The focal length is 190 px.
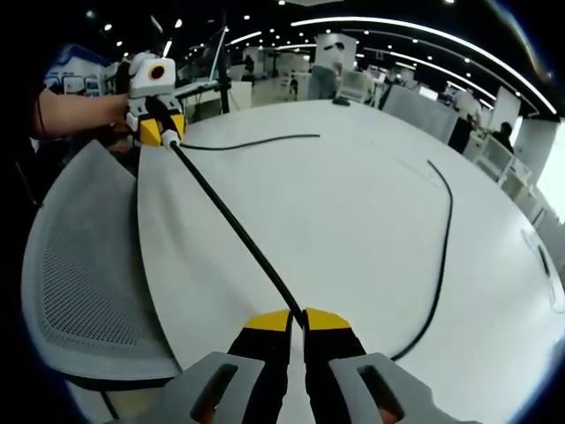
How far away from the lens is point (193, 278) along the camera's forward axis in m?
0.189

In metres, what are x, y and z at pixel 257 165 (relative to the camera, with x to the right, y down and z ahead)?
(-0.062, -0.105, 0.353)

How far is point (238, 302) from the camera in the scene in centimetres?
17.5

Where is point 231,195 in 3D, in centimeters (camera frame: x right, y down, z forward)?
(-9.2, -3.8, 28.9)

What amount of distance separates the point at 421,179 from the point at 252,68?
19.653ft

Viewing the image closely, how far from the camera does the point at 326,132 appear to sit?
0.495m

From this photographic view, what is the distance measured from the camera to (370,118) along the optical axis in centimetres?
68.3

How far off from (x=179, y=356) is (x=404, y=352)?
0.232 m

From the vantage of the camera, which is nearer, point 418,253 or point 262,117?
point 418,253

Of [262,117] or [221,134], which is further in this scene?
[262,117]

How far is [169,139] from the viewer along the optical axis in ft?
0.530

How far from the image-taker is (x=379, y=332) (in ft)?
0.499

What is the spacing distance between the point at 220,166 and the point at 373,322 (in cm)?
36.8

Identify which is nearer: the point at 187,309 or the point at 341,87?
the point at 187,309

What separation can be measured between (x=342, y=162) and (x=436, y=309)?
32.4 centimetres

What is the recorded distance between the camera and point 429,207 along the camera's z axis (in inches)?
11.48

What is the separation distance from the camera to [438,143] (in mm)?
622
